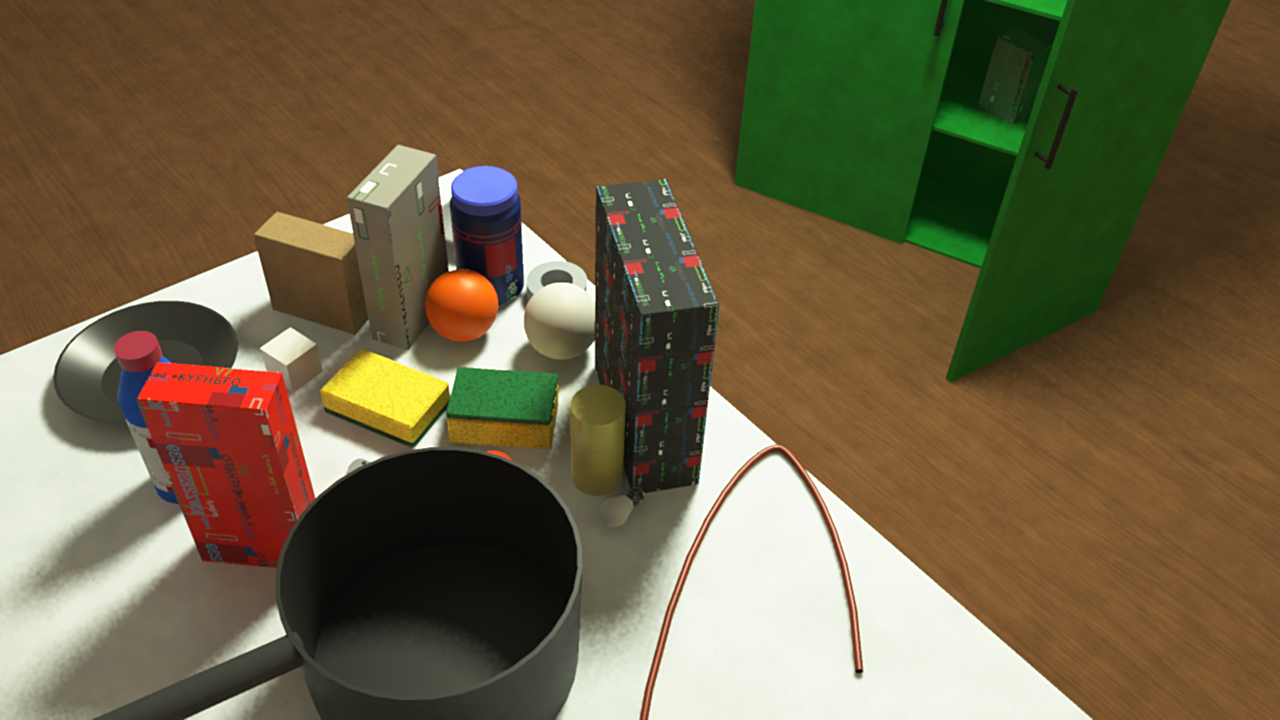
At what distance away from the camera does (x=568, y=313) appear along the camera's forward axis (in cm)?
100.0

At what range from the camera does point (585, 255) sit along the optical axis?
8.176 feet

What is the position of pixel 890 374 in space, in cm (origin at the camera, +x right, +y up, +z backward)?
(50.1, -2.9, -226.1)

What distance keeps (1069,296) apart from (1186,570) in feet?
1.99

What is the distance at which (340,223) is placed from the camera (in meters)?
1.18

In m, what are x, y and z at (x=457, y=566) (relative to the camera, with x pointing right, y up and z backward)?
(-0.142, -0.160, -0.877)

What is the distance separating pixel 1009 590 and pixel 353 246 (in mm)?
1347

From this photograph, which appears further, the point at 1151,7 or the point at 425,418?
the point at 1151,7

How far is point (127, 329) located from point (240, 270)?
0.416ft

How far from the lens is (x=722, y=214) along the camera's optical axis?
8.577ft

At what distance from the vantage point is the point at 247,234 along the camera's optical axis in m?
2.50

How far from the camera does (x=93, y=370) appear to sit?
39.61 inches

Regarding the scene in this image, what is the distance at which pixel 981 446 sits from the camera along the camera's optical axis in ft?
7.00

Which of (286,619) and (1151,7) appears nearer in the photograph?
(286,619)

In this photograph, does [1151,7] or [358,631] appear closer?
[358,631]

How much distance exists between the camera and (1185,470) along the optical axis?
2.11 meters

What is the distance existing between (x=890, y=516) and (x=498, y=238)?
1.20 meters
